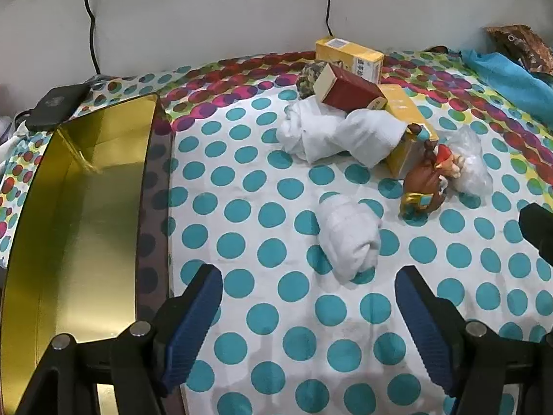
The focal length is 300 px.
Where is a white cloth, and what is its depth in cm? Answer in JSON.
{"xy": [349, 238], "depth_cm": 19.4}
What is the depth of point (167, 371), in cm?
6.2
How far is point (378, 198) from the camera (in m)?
0.266
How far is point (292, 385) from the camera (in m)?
0.171
